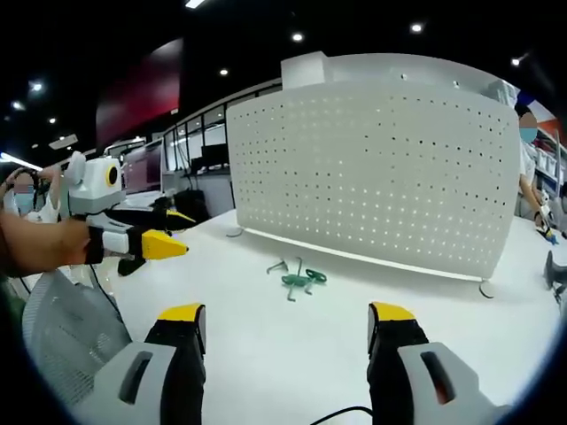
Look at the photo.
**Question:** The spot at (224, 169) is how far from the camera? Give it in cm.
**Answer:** 261.2 centimeters.

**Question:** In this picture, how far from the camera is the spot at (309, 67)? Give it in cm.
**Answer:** 207.1 centimeters.

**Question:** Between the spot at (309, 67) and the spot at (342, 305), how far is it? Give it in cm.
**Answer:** 298.5 centimeters.

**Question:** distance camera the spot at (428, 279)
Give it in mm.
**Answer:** 284 millimeters.

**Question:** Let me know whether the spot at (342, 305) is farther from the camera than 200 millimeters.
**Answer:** Yep.

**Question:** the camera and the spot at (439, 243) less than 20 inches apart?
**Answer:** Yep.

